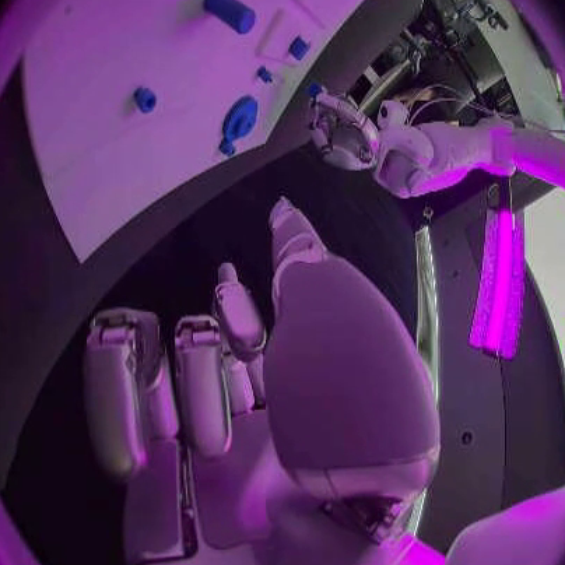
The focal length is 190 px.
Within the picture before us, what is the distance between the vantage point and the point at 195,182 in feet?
0.934

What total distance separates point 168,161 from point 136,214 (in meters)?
0.066

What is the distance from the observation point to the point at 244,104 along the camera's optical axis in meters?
0.208

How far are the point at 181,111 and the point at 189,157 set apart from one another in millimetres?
75

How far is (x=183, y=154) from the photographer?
0.198 m

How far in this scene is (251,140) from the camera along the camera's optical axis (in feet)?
1.083

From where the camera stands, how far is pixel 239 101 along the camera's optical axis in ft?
0.673

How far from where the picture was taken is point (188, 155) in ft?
0.681

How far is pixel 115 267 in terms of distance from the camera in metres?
0.213

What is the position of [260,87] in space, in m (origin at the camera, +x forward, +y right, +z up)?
(0.218, -0.031, 0.226)

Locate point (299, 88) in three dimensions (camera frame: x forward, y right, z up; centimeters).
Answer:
(30.8, 3.5, 31.6)

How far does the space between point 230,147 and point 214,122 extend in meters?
0.055

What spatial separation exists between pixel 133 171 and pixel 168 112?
0.057 metres

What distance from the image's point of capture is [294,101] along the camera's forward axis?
0.340m

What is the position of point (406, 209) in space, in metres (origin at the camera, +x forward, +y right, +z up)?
(2.256, 1.736, 0.853)

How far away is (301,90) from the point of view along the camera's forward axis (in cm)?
31.7
